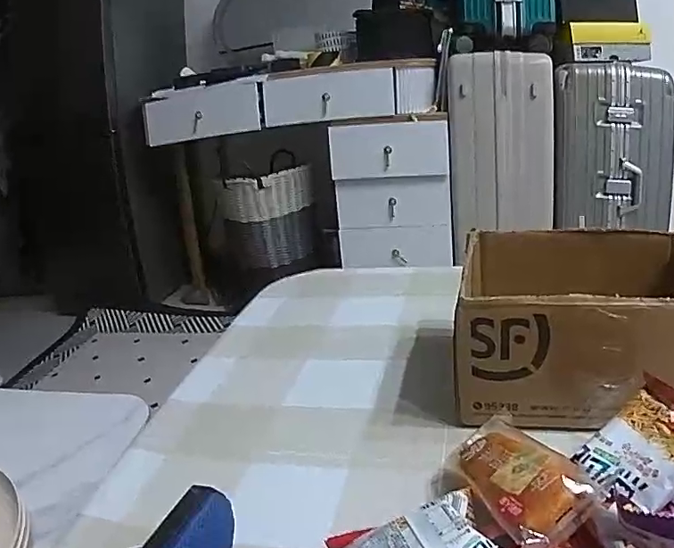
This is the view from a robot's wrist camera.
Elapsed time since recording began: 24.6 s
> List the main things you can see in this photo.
There is a cardboard box, several packaged snacks, a checked table surface, a white desk with drawers, a woven basket, suitcases and a patterned rug.
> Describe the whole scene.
A table with a pale checked covering fills the foreground, holding an open cardboard box and a pile of packaged snacks. Behind it, a white desk with drawers stands beside some upright suitcases. A woven basket sits beneath the desk, and a patterned rug lies on the floor to the left.
> What's the distance from my viewpoint to the cardboard box at pixel (600, 344)?
36.2cm, roughly.
> Need depth of the checked tablecloth at pixel (296, 417) from the camera.
Roughly 51.1cm.
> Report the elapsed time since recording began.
24.6 s
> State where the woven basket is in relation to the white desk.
The woven basket is under the white desk, to the left of its lower drawers.
